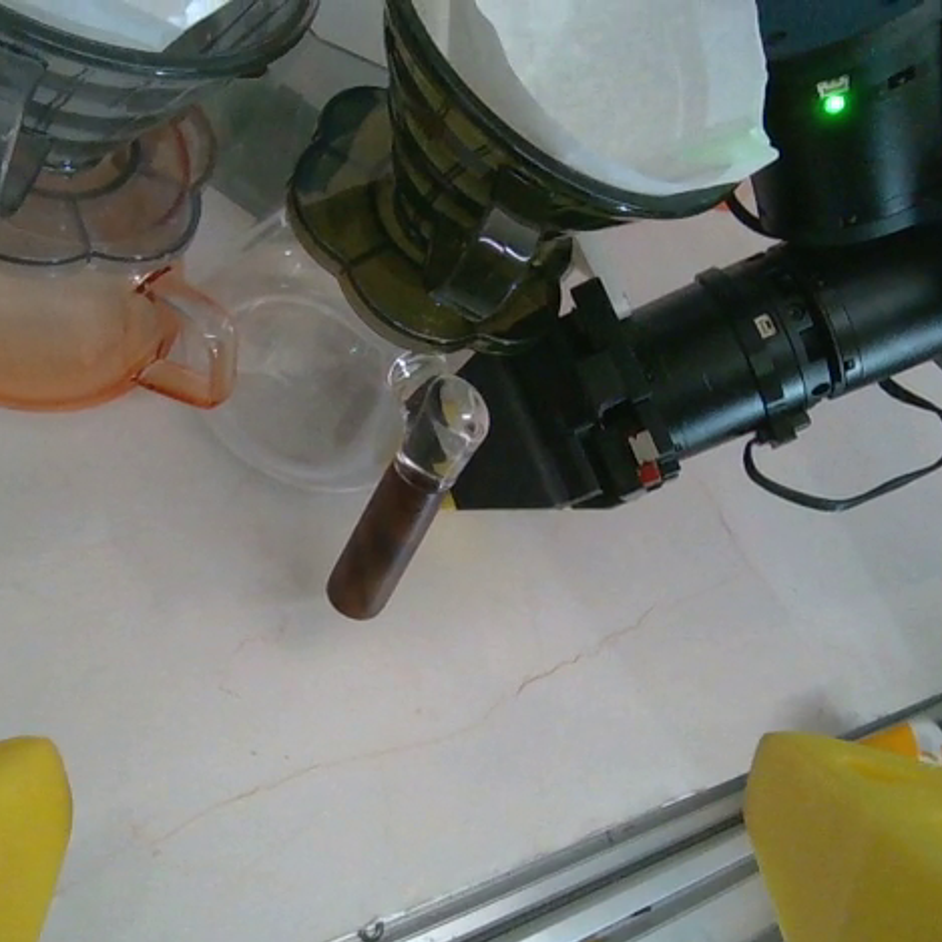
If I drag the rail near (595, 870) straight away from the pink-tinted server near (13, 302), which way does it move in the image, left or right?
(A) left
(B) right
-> (B) right
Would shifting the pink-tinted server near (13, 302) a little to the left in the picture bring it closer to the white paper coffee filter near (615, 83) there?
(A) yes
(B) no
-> (B) no
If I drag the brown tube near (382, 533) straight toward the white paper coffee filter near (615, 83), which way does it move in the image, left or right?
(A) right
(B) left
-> (A) right
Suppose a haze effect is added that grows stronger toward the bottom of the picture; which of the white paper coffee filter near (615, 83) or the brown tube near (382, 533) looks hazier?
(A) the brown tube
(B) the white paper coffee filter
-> (A) the brown tube
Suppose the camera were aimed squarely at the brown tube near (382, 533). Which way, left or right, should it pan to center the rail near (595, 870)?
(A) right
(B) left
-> (A) right
